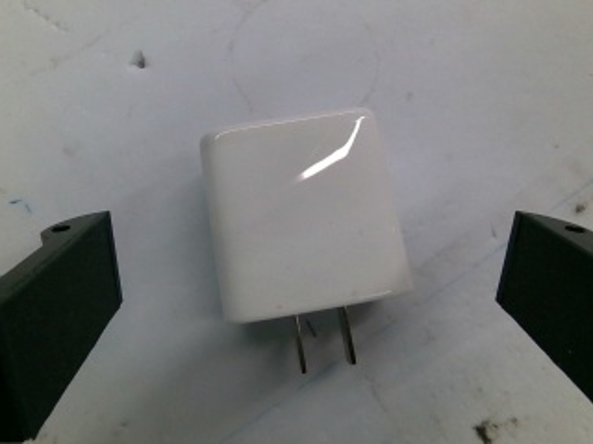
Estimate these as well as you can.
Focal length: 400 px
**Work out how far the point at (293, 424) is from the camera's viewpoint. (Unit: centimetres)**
around 11 centimetres

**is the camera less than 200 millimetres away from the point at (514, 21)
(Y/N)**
Y

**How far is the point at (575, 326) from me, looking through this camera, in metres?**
around 0.08 metres

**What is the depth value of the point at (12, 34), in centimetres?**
around 13 centimetres

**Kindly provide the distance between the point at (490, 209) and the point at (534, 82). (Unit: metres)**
around 0.05 metres

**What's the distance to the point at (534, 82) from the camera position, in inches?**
around 6 inches

